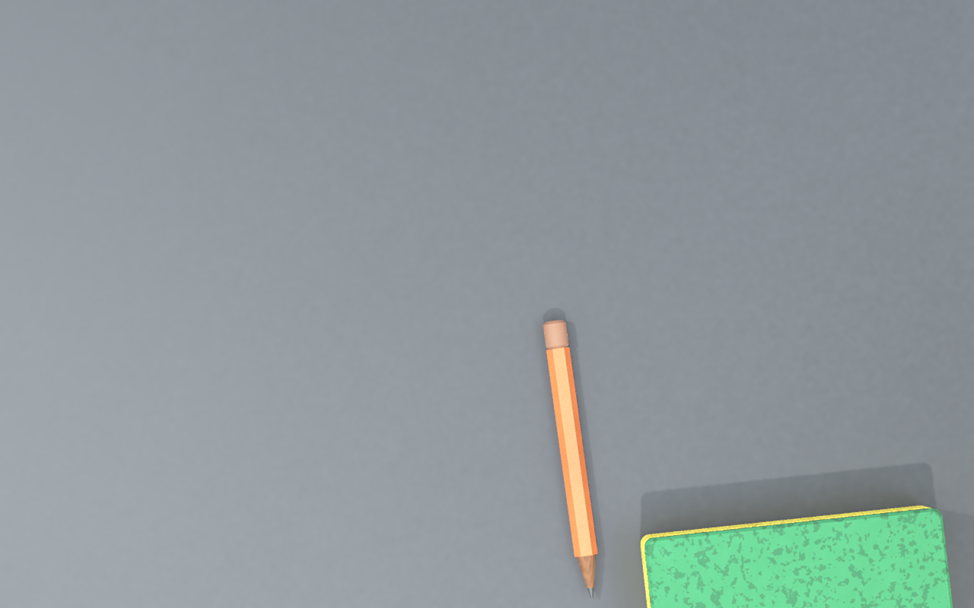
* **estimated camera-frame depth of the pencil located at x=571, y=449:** 75.2 centimetres.
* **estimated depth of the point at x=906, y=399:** 76.0 centimetres.
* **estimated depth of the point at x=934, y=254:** 76.2 centimetres.
